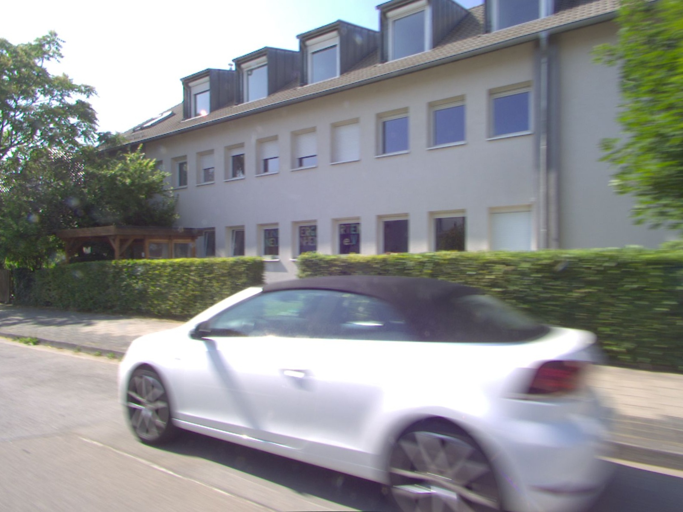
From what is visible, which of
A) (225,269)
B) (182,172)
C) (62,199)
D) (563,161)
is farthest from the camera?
(182,172)

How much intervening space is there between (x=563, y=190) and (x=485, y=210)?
1840 mm

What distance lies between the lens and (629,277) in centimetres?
539

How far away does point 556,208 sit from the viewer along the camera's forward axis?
400 inches

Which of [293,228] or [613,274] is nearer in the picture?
[613,274]

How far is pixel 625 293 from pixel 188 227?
15.8m

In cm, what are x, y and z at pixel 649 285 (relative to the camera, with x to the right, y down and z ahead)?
(381, 35, 527)

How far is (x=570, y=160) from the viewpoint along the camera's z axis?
1024 cm

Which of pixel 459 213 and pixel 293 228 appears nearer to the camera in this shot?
pixel 459 213

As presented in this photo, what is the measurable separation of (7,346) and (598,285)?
33.8ft

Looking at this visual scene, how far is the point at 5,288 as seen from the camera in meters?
16.3

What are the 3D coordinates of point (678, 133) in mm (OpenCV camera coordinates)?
(4299, -1501, 5478)

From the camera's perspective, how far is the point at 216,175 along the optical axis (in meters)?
16.6

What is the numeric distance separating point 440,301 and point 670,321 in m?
4.38

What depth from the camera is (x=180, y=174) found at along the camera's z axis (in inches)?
722

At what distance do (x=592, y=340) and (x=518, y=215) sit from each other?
5.92 m

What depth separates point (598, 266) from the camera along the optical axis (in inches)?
218

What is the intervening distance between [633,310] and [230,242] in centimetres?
1383

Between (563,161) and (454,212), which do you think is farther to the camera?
(454,212)

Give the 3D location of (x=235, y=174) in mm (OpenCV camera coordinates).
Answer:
(-4299, -3196, 16996)

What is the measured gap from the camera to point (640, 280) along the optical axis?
537 centimetres

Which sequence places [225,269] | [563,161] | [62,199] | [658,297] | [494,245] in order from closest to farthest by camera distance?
[658,297], [225,269], [563,161], [494,245], [62,199]

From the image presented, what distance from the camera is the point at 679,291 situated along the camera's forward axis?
5111 millimetres
